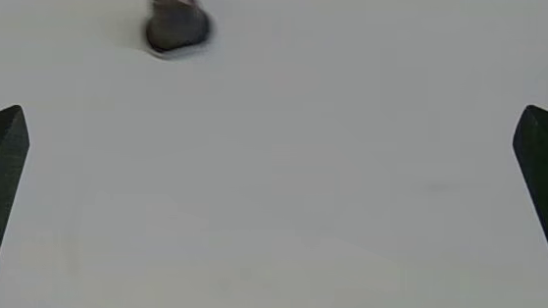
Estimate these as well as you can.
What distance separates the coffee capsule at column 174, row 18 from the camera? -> 278 mm.
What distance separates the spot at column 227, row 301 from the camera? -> 234 mm.
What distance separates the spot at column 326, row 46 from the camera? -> 305 mm.
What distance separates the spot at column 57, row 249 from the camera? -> 241 mm.
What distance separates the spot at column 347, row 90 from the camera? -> 291 mm.
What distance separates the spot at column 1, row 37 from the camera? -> 303 mm.
